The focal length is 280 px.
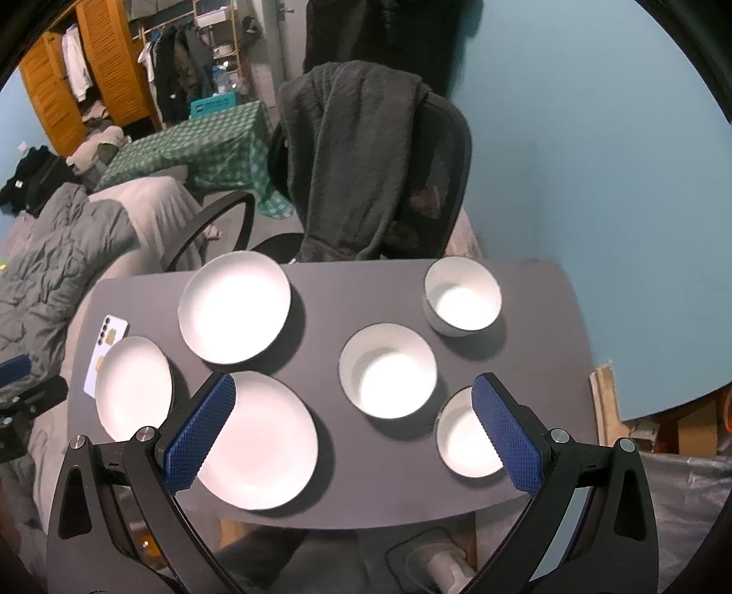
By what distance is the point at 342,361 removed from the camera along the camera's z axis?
12.13 inches

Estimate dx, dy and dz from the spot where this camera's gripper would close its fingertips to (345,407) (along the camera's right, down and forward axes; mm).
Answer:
(-13, 101, 203)

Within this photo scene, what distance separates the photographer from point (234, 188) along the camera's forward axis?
144.9cm

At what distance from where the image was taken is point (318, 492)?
279mm

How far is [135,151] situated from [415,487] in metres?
2.124

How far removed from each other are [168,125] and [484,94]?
6.901 feet

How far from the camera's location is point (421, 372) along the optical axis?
1.059 ft

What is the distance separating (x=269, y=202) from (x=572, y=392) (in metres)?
1.494

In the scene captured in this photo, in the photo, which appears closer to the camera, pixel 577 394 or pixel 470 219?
pixel 577 394

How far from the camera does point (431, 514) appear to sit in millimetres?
263

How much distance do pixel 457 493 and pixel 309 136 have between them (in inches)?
25.30

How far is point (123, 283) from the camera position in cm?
40.9

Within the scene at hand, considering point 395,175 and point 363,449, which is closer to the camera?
point 363,449

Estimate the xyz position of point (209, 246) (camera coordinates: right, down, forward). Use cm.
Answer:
(-74.2, -25.9, 128.7)

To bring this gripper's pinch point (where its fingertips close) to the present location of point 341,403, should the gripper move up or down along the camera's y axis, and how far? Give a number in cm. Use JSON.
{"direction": "down", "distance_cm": 9.7}

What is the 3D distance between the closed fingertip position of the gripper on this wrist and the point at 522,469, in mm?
85

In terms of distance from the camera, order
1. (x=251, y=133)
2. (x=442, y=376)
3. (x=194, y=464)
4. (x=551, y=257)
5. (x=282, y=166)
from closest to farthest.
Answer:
(x=194, y=464) < (x=442, y=376) < (x=551, y=257) < (x=282, y=166) < (x=251, y=133)

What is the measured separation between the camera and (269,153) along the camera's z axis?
53.7cm

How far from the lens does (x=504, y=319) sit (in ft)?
1.268

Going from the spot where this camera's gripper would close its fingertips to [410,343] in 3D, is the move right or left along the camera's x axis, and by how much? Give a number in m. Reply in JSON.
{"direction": "right", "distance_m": 0.064}

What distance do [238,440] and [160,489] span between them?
304 millimetres

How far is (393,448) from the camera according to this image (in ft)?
1.011

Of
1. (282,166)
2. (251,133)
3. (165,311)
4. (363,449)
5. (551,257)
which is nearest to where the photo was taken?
(363,449)

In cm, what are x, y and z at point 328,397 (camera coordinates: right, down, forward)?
(-3.3, 12.6, 33.8)

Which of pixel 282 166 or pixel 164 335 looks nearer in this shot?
pixel 164 335

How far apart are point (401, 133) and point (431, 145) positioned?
5.3cm

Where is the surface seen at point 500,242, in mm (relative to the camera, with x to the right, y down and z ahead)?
(383, -143, 666)
